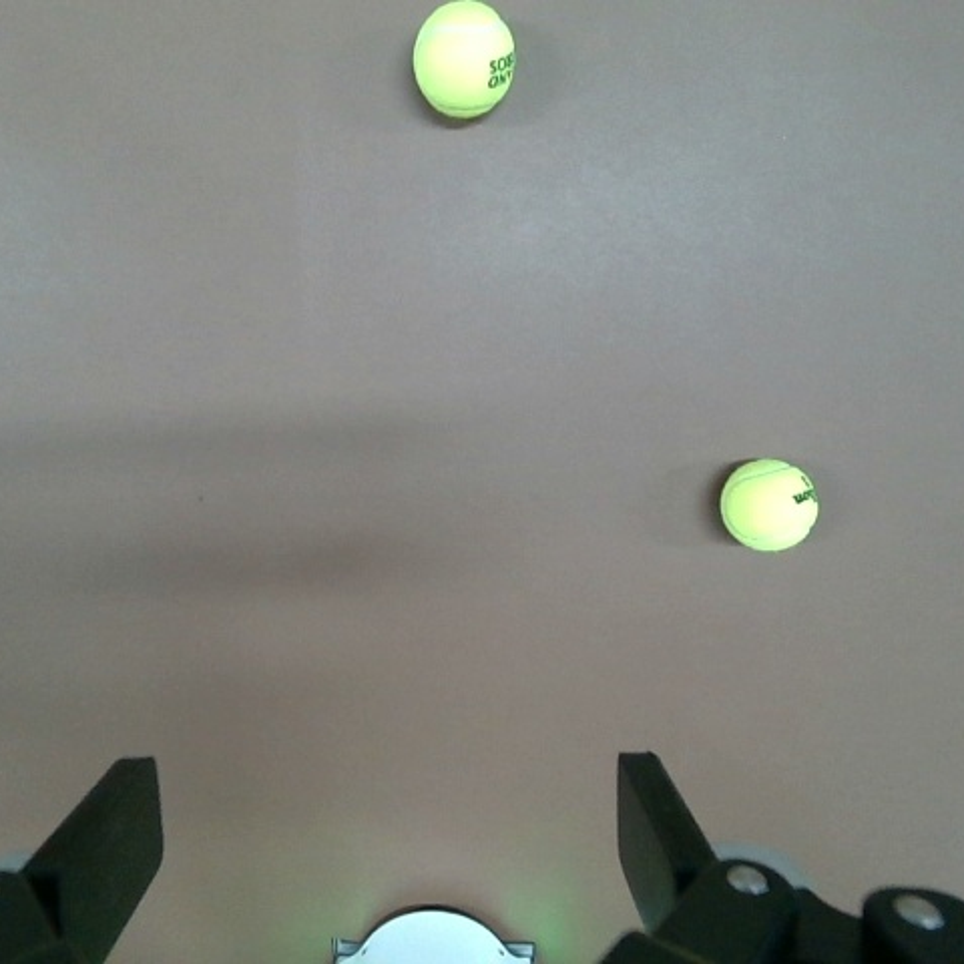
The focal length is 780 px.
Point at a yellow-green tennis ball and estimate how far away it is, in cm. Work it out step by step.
Position in the image: (464, 51)
Edge pixels: (414, 59), (515, 59)
Apparent size = 515 - 414 = 101 px
Physical size ≈ 6.6 cm
Distance from the camera = focal length * physical size / apparent size = 780 * 6.6 / 101 = 51.0 cm
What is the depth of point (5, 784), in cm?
69.2
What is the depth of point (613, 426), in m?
0.60
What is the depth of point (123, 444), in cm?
61.7
